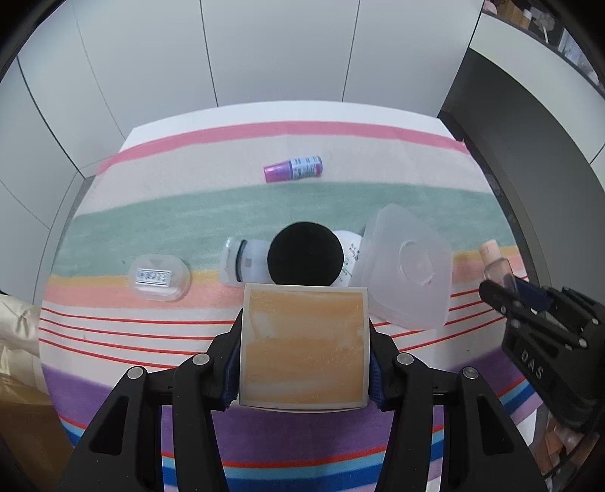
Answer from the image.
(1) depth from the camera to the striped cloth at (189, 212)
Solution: 20.4cm.
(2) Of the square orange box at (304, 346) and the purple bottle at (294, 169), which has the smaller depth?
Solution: The square orange box.
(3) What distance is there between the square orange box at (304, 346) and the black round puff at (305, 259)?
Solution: 8.5cm.
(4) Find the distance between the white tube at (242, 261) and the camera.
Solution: 16.9cm.
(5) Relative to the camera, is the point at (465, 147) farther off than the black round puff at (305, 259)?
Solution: Yep.
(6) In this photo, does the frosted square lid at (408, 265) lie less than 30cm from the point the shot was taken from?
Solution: Yep.
